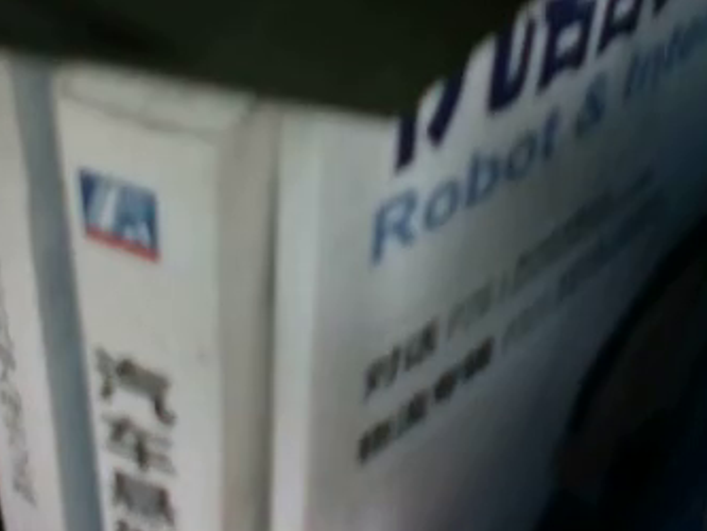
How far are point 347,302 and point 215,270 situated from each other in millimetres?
12

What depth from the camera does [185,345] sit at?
3.96 inches

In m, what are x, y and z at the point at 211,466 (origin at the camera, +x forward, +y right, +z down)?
(0.109, -0.012, 0.017)

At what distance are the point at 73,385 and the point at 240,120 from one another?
10.4 cm

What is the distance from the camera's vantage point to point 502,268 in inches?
4.80

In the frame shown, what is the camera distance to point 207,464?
4.30 inches

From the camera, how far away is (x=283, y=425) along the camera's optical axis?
107 mm

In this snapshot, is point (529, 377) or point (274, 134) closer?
point (274, 134)

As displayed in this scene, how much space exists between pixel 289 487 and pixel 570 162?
40mm

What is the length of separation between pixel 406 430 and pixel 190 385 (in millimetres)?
28

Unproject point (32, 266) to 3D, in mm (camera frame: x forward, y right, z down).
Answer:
(161, -39, 0)

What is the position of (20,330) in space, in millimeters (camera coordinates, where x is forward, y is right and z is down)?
(173, -43, 8)

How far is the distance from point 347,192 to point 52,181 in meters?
0.071

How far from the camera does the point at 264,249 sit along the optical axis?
0.309 ft

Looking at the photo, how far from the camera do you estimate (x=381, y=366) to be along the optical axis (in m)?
0.111

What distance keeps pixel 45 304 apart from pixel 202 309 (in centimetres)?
7.6

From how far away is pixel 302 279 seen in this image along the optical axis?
9.5cm

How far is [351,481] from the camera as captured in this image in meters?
0.119

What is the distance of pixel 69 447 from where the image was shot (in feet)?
0.625
